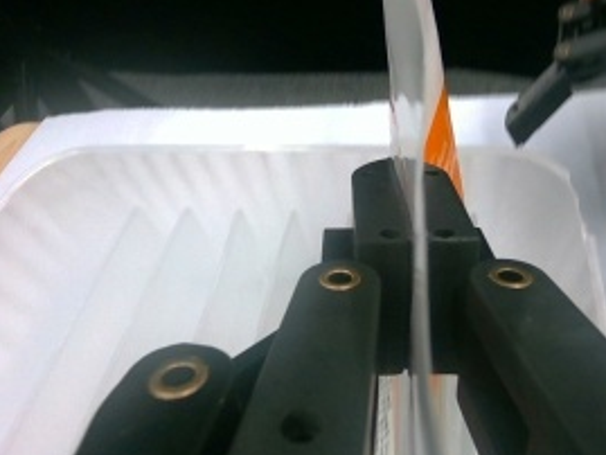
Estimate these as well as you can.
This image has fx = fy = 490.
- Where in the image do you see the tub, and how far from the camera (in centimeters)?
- column 113, row 239, 26.8 cm
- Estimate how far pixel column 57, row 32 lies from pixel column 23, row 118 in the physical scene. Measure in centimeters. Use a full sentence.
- The actual distance between pixel column 23, row 118 and pixel column 57, row 32 is close to 23.8 cm.
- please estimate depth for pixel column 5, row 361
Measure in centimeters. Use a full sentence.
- The z-distance from the camera to pixel column 5, row 361 is 22.4 cm.
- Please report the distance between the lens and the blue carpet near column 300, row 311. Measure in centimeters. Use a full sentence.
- I can't find the blue carpet in this picture.
